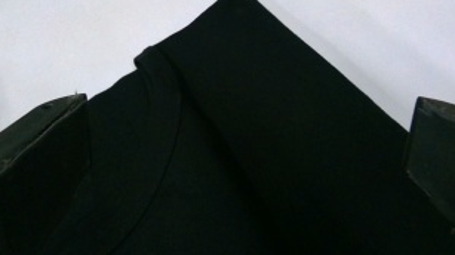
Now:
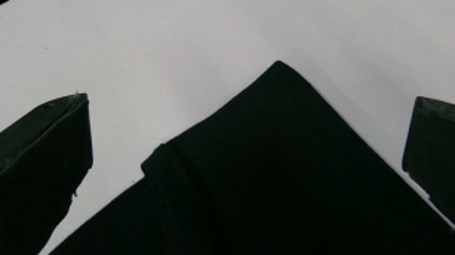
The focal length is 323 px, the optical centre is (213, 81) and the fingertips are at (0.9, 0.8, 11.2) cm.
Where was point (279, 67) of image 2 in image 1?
out of view
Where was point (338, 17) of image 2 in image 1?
out of view
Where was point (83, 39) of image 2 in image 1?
out of view
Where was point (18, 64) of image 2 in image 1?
[33, 10]
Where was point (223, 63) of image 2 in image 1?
out of view
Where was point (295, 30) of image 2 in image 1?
out of view
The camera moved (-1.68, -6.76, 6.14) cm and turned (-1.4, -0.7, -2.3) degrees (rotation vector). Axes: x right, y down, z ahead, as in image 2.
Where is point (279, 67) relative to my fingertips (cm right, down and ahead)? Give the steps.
Match in image 1: out of view, so can't triangulate
Depth by eye ≈ 19.4 cm
Right of the camera = (x − centre x) × depth / focal length = (279 − 213) × 19.4 / 323 = 4.0 cm
Down from the camera = (y − centre y) × depth / focal length = (67 − 81) × 19.4 / 323 = -0.8 cm
From the fingertips = (right, down, depth) − fingertips = (4.0, -0.8, 19.4) − (0.9, 0.8, 11.2) = (3.1, -1.6, 8.2) cm
Is that point where the fingertips would close? no
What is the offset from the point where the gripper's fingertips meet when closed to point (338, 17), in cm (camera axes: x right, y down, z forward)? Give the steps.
Match in image 1: out of view, so can't triangulate
Depth by eye ≈ 20.9 cm
Right of the camera = (x − centre x) × depth / focal length = (338 − 213) × 20.9 / 323 = 8.1 cm
Down from the camera = (y − centre y) × depth / focal length = (17 − 81) × 20.9 / 323 = -4.1 cm
From the fingertips = (right, down, depth) − fingertips = (8.1, -4.1, 20.9) − (0.9, 0.8, 11.2) = (7.2, -4.9, 9.7) cm
Is that point where the fingertips would close? no
